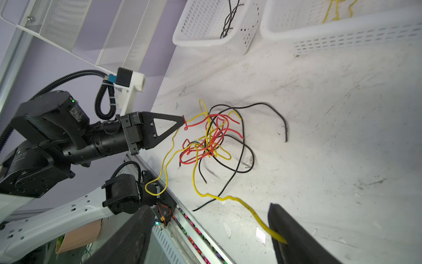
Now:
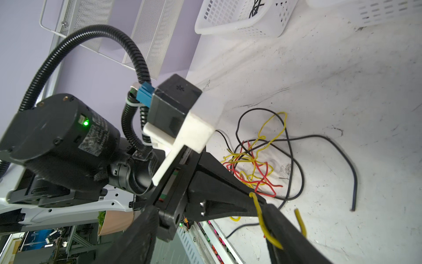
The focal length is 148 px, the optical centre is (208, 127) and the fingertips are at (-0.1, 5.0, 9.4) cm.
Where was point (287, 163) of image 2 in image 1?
[250, 155]
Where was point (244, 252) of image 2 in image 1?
[218, 234]
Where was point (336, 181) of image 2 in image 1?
[284, 165]
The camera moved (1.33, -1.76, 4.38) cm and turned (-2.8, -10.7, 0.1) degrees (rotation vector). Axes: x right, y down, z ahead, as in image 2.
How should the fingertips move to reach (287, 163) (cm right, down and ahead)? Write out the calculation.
Same point in image 1: (250, 155)
Lens distortion: small
With the camera's turn undone = (250, 155) rotated by (2.8, 10.7, -0.1) degrees = (281, 149)
Shift in y = 149 − 163 = -14 px
Pixels from centre = 149 − 127 = 22 px
Depth = (focal length × move down − pixels from centre × move ahead) ÷ shift = (148 × (-1.76) − 22 × 4.38) ÷ (-14) = (-260.48 − 96.36) ÷ (-14) = -356.84 ÷ (-14) = 25.5 cm
Right of the camera ≈ 13.6 cm
Down from the camera ≈ 5.8 cm
Offset = (right, down, depth) − fingertips = (13.6, 5.8, 25.5) − (-0.1, 5.0, 9.4) = (13.7, 0.8, 16.1) cm
If I closed now, would that point be between the fingertips? no
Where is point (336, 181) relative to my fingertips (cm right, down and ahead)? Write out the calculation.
Same point in image 1: (284, 165)
Lens distortion: small
With the camera's turn undone = (284, 165) rotated by (2.8, 10.7, -0.1) degrees = (322, 161)
Shift in y = 161 − 181 = -20 px
Pixels from centre = 161 − 127 = 34 px
Depth = (focal length × move down − pixels from centre × move ahead) ÷ shift = (148 × (-1.76) − 34 × 4.38) ÷ (-20) = (-260.48 − 148.92) ÷ (-20) = -409.4 ÷ (-20) = 20.5 cm
Right of the camera ≈ 17.8 cm
Down from the camera ≈ 7.0 cm
Offset = (right, down, depth) − fingertips = (17.8, 7.0, 20.5) − (-0.1, 5.0, 9.4) = (17.9, 2.0, 11.1) cm
If I closed now, would that point be between the fingertips? no
